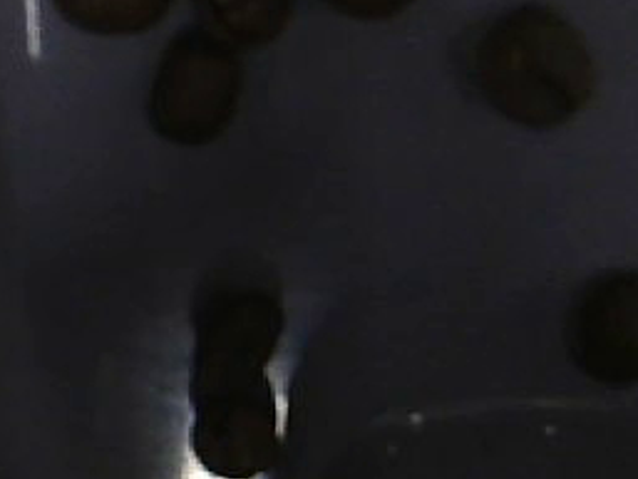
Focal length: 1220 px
> Could you estimate how far pixel (361, 60) is from the camera?
Approximately 4.3 inches.
> depth from camera for pixel (271, 194)
Approximately 4.5 inches.
> How far from the camera would you say pixel (294, 271) is?
Approximately 4.6 inches.
> Give the depth of pixel (314, 438) relative to the camera.
Approximately 4.9 inches.
> Can you tell how far pixel (353, 135) is from the camera?
Approximately 4.4 inches.
> From where this photo was taken, how far away is pixel (532, 346)?
Approximately 4.8 inches.
